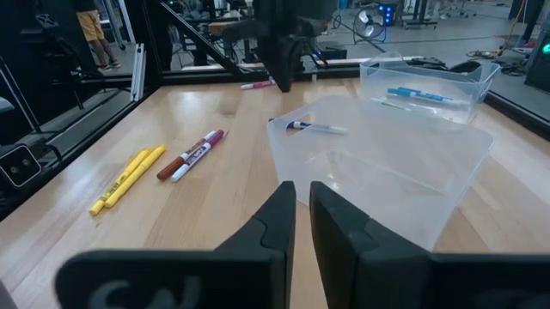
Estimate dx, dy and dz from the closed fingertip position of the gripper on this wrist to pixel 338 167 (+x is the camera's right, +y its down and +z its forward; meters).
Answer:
(0.076, 0.004, 0.266)

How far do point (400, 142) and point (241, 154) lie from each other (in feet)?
0.729

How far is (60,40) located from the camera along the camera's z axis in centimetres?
71.1

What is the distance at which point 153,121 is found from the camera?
1.783 ft

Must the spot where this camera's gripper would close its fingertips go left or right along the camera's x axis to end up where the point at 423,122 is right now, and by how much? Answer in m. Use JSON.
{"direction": "right", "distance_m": 0.159}

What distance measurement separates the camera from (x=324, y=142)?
0.405m

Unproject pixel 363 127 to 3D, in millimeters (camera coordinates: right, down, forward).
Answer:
(120, -32, 372)

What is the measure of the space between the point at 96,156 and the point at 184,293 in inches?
19.21

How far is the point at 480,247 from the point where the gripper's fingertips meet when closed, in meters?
0.245

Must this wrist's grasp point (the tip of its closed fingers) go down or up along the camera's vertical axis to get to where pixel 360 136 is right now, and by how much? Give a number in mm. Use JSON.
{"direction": "up", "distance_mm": 40}

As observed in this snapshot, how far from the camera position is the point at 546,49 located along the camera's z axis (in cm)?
279.5

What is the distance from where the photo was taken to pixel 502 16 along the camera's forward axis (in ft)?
14.237

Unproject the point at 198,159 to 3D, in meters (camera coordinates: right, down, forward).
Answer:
(-0.113, 0.012, 0.411)

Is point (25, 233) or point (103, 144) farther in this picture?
point (103, 144)

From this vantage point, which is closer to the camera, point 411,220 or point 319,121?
point 411,220

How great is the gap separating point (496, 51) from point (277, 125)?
437.7 cm

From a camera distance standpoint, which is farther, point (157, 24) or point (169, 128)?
point (157, 24)

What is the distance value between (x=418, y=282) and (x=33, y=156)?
1.584 feet

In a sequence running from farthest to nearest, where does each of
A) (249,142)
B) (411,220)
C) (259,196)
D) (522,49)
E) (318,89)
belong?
(522,49) → (318,89) → (249,142) → (259,196) → (411,220)

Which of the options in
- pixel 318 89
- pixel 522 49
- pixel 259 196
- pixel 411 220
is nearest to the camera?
pixel 411 220

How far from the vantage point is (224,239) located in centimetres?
28.0

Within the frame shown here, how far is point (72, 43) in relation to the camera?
2.478ft

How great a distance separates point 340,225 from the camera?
7.0 cm

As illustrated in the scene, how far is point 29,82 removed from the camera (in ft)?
8.756

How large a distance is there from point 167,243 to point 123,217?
7.5cm

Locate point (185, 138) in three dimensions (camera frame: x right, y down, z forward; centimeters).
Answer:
(-15.4, -2.2, 47.5)

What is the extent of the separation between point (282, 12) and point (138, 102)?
1.481 feet
